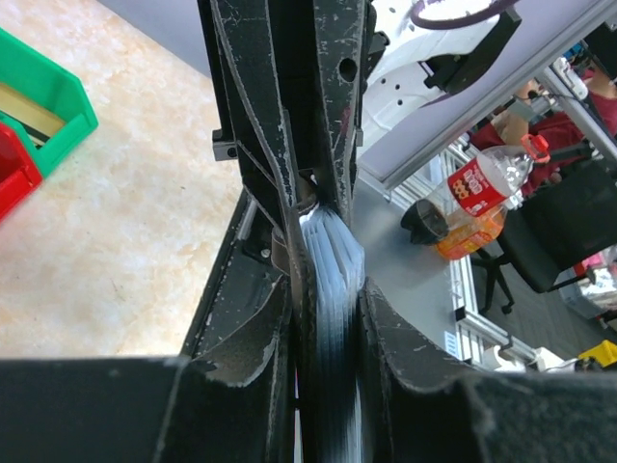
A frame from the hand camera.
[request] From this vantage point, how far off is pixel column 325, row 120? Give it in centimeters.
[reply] I'd say 16.4 cm.
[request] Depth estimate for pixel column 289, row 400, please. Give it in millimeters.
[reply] Pixel column 289, row 400 sits about 117 mm away.
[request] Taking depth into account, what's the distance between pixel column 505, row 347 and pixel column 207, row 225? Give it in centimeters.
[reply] 71.4 cm or so.
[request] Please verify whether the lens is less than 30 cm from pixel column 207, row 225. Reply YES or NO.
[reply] NO
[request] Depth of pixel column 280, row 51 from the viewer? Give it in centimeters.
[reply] It's about 16.5 cm away.
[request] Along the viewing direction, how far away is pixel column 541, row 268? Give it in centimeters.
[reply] About 242.5 cm.
